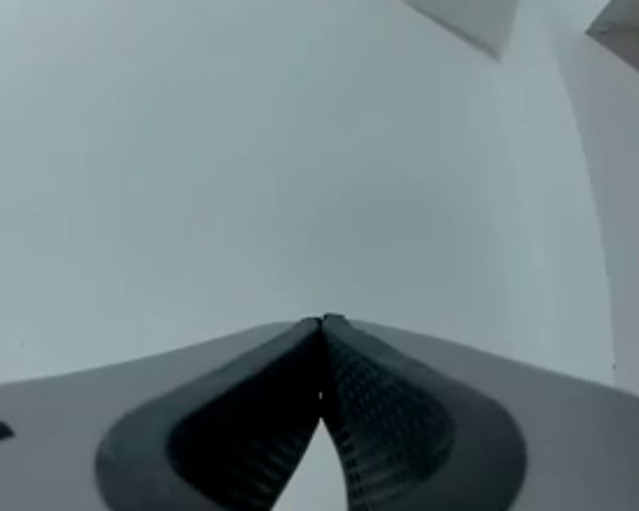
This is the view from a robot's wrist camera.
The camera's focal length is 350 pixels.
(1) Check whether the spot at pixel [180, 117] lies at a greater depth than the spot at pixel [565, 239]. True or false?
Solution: True
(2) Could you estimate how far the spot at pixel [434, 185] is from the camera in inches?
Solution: Approx. 17.7 inches
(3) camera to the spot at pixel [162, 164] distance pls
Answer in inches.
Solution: Approx. 19.9 inches
